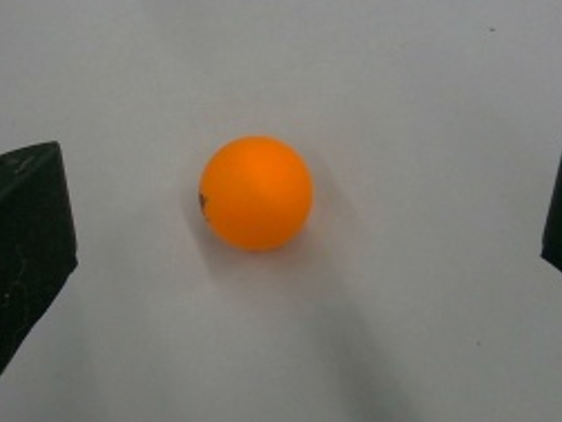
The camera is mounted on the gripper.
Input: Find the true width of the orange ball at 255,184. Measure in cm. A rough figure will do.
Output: 4 cm
